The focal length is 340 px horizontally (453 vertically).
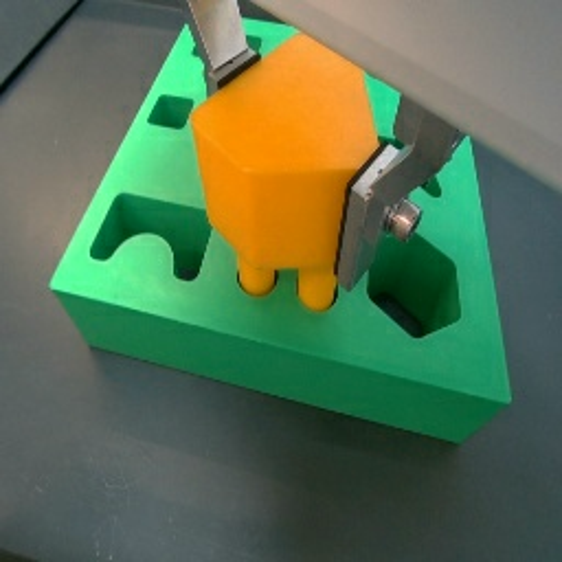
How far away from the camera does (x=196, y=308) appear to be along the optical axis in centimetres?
17.1

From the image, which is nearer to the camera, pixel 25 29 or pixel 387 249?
pixel 387 249

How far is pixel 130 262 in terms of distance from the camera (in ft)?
0.599

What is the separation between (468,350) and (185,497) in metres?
0.154

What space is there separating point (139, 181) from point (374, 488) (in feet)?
0.624

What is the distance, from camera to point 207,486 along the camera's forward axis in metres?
0.181

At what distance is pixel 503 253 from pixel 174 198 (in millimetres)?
241

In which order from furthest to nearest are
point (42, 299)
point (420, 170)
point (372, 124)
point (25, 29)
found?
point (25, 29), point (42, 299), point (372, 124), point (420, 170)

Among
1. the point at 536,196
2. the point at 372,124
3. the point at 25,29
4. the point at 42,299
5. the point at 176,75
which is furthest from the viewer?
the point at 25,29

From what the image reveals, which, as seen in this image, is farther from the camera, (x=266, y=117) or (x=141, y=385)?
(x=141, y=385)

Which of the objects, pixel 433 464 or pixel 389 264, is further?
pixel 389 264

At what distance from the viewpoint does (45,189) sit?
27.0 cm

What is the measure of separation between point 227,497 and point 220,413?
3.4 centimetres

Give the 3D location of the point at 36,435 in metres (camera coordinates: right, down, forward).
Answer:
(-0.133, 0.065, 0.190)

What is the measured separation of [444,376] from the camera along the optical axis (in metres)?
0.159

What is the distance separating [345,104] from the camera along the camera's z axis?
0.421ft

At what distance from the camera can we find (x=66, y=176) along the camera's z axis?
278 mm

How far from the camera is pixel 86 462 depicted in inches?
7.26

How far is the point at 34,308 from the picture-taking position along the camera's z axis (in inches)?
8.81

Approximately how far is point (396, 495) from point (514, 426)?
0.082 meters

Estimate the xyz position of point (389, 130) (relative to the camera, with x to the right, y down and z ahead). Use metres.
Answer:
(0.080, -0.078, 0.236)

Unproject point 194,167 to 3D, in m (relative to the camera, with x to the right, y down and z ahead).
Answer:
(-0.051, -0.053, 0.216)

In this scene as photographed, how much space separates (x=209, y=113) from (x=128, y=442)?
14.2cm
